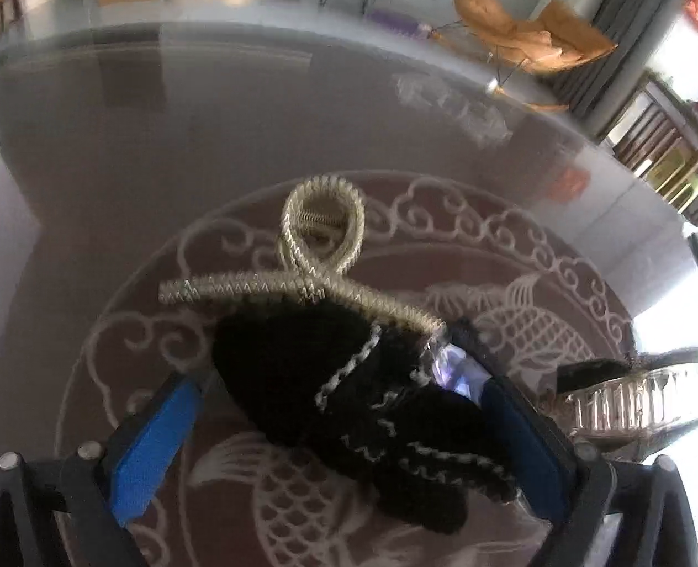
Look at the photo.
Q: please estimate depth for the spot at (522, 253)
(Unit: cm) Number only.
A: 18.3
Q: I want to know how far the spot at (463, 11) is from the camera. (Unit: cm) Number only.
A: 128.3
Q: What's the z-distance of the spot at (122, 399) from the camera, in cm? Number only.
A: 9.8
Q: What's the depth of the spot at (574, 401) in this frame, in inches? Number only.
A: 4.7
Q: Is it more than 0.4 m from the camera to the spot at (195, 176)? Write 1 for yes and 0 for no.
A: 0
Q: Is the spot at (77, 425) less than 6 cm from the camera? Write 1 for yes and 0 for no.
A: 0
